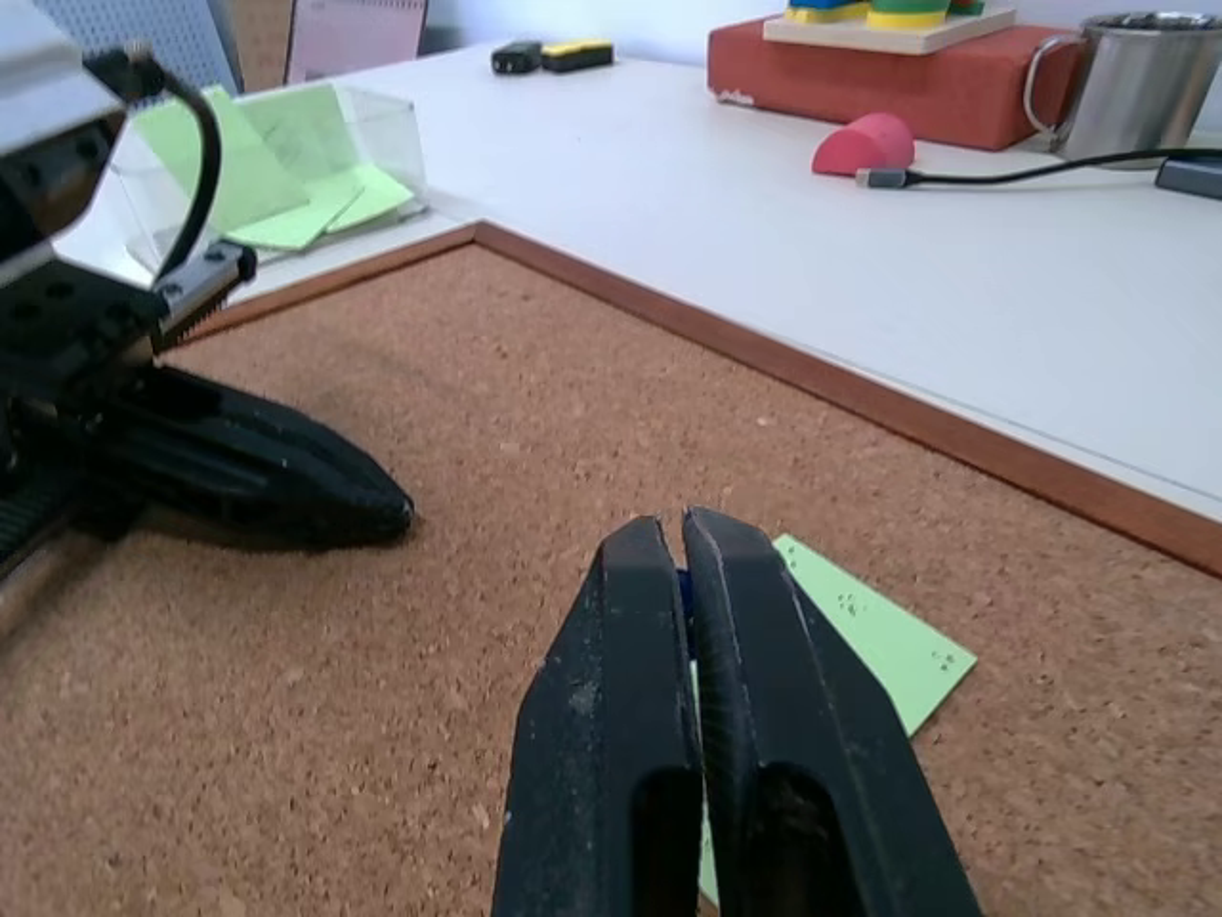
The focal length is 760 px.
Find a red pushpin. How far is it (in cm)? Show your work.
Position in the image: (875, 142)
Edges: (817, 152), (911, 136)
Size in pixels = √((911 - 817)² + (152 - 136)²) = 95 px
Actual size ≈ 5.7 cm
Depth = focal length · actual size / size in pixels = 760 · 5.7 / 95 = 45.6 cm
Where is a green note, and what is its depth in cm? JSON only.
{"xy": [919, 663], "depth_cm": 15.2}
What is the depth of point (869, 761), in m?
0.060
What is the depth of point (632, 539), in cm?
8.6
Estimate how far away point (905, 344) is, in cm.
28.1
